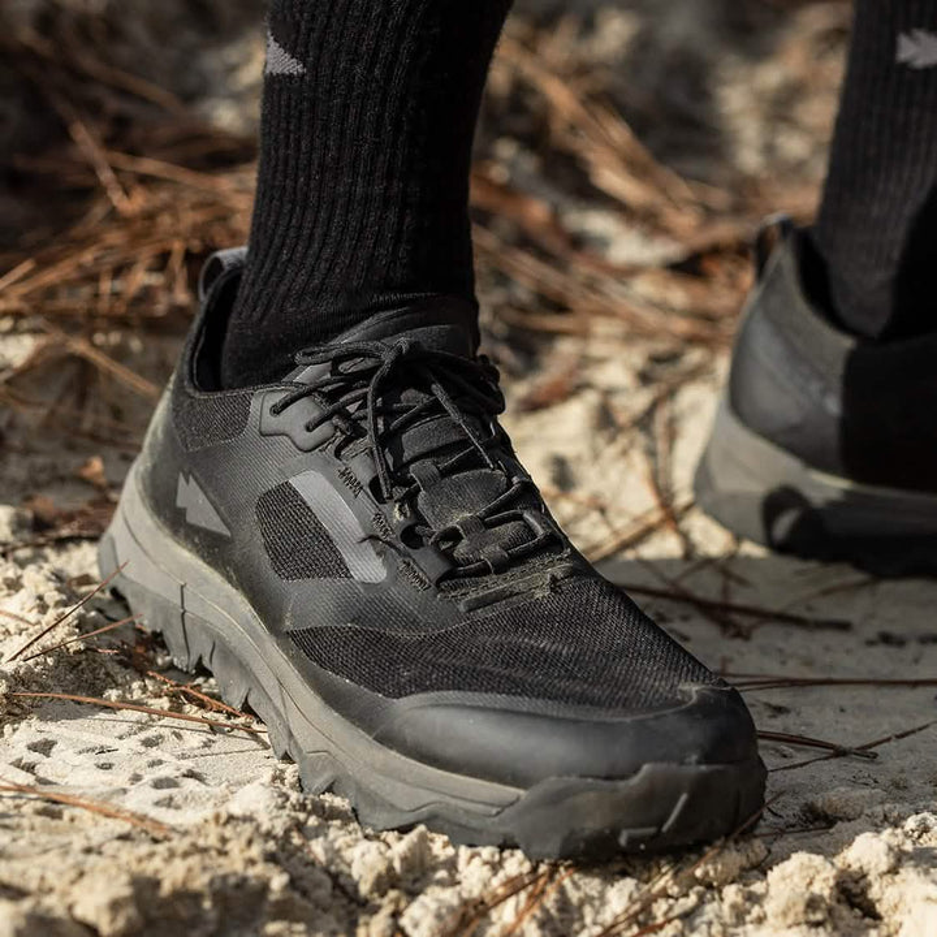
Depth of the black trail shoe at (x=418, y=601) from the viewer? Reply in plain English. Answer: Along the camera's viewing axis, the black trail shoe at (x=418, y=601) is 632 millimetres out.
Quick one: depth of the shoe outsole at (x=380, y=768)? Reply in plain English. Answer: The camera sees the shoe outsole at (x=380, y=768) at a depth of 611 millimetres.
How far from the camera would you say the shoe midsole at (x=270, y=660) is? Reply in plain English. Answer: The shoe midsole at (x=270, y=660) appears at a camera distance of 667 millimetres.
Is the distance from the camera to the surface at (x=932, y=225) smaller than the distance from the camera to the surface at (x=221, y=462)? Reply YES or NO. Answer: NO
